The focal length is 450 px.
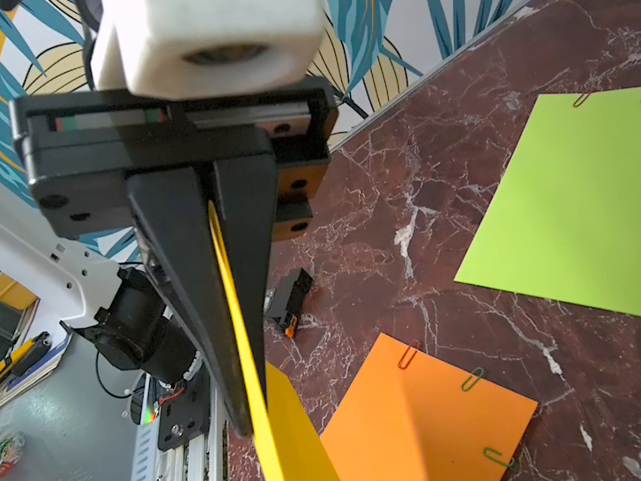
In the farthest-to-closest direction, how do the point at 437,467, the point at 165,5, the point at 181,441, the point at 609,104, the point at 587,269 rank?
the point at 181,441 → the point at 609,104 → the point at 587,269 → the point at 437,467 → the point at 165,5

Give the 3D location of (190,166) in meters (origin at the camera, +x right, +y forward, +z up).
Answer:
(-0.039, 0.137, 0.020)

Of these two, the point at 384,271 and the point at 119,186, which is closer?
the point at 119,186

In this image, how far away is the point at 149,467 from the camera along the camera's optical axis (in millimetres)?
482

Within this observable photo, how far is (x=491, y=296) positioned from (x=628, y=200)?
0.122 metres

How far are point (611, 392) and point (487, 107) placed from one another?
33.2 cm

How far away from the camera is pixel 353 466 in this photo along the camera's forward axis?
1.167ft

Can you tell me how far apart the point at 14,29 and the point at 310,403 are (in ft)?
1.898

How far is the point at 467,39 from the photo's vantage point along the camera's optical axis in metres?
0.709

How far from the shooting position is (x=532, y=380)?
323 mm

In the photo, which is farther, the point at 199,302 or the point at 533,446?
the point at 533,446

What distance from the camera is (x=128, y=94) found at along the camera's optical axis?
14.1 centimetres

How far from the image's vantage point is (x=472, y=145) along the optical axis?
508 mm

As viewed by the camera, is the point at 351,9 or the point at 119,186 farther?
the point at 351,9

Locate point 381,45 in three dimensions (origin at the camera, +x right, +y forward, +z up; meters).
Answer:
(0.086, 0.691, 0.258)

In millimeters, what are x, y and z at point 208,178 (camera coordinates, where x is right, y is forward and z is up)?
(-35, 143, 17)

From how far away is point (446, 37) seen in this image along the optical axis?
702 mm

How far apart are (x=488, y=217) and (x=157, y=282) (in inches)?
13.61

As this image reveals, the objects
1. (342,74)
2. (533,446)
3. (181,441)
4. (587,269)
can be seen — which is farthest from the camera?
(342,74)

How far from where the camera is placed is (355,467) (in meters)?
0.355

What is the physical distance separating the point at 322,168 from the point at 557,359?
247 millimetres

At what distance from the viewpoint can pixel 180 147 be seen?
13.7 centimetres

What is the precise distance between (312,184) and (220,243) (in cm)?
6.3
